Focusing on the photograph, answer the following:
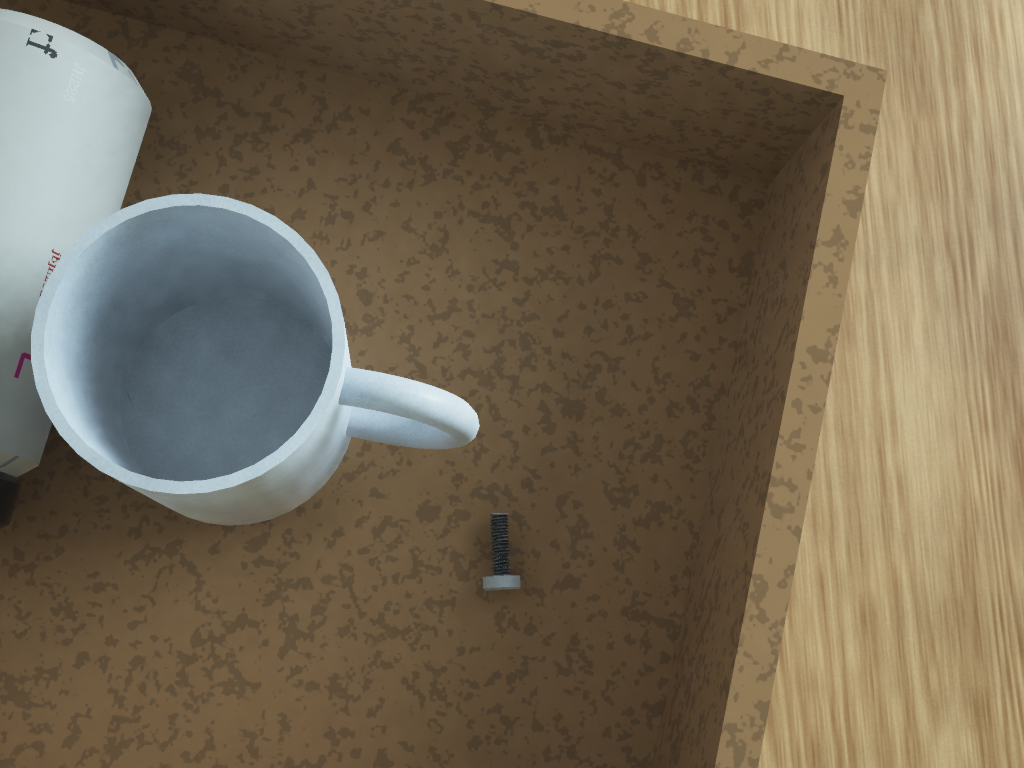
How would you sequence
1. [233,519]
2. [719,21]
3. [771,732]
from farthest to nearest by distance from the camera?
[719,21] → [771,732] → [233,519]

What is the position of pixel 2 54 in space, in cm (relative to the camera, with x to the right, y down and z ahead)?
(-13.7, -8.9, 33.9)

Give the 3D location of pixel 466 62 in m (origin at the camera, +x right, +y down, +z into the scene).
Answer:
(-0.014, -0.099, 0.387)

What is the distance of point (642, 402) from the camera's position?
15.90 inches

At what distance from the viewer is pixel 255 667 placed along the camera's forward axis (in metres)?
0.377

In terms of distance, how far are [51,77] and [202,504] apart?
0.410 ft

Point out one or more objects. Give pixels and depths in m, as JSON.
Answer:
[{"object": "bolt", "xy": [500, 556], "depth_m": 0.383}]

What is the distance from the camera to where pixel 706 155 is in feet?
1.350

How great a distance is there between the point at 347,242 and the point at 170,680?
5.72 inches

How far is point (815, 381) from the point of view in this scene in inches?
13.20

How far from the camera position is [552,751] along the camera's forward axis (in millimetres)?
381

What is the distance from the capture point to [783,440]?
331 mm

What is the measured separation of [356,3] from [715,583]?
19.7cm

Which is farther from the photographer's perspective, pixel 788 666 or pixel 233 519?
pixel 788 666

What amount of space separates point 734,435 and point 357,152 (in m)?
0.152

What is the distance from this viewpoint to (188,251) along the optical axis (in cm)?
34.4

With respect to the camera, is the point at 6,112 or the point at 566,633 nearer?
the point at 6,112

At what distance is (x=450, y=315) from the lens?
404 millimetres
